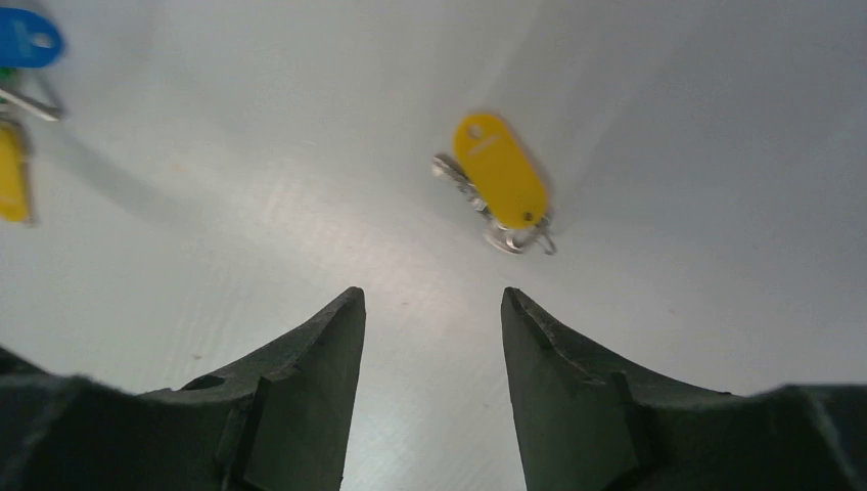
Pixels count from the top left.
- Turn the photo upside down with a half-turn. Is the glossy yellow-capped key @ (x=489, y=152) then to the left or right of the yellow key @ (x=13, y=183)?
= left
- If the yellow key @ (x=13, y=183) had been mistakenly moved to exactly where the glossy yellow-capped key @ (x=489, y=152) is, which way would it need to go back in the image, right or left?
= left
